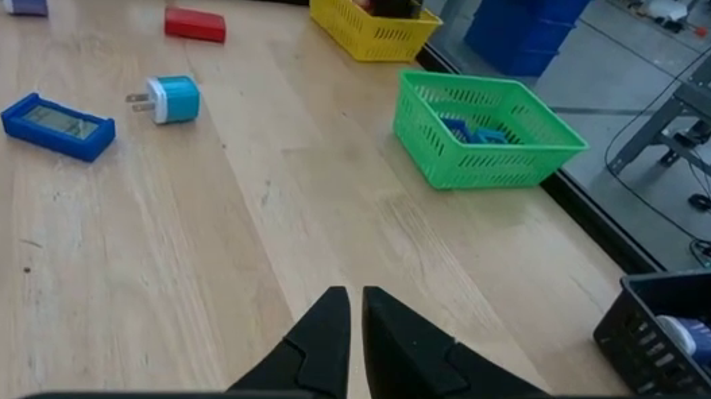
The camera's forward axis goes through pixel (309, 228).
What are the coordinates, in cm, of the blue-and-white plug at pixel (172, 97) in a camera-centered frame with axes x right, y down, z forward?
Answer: [-10.5, -10.0, 33.2]
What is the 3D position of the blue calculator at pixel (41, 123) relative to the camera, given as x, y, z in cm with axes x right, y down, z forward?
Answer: [-18.2, -7.2, 29.4]
